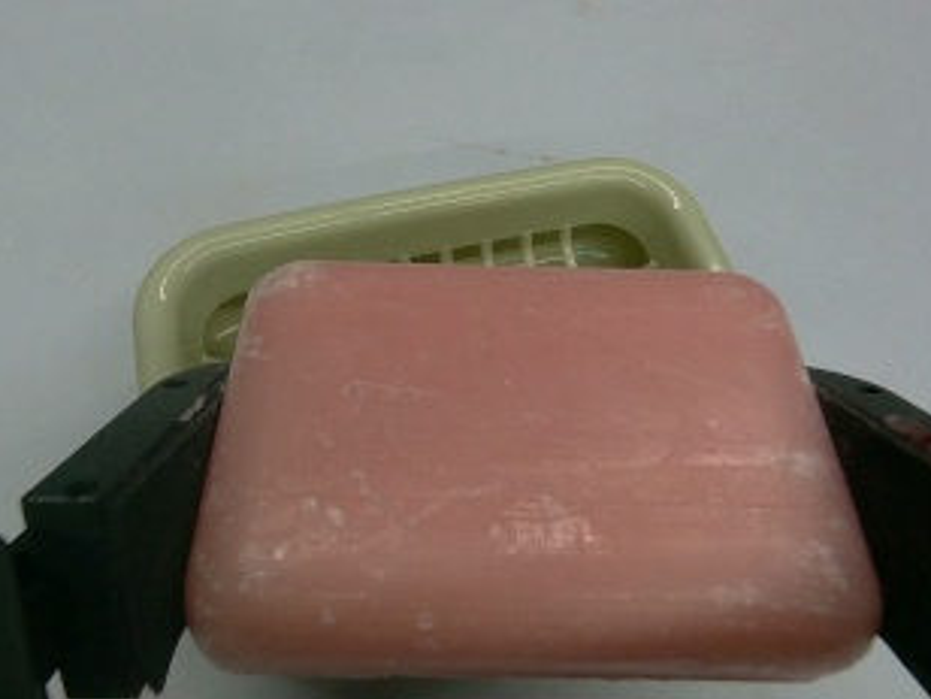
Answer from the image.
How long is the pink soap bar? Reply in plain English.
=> 2.8 inches, roughly.
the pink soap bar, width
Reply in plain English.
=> 1.9 inches, roughly.
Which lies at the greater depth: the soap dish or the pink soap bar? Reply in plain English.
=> The soap dish is deeper.
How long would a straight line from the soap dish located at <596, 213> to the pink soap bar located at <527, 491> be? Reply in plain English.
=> About 3.9 inches, straight-line.
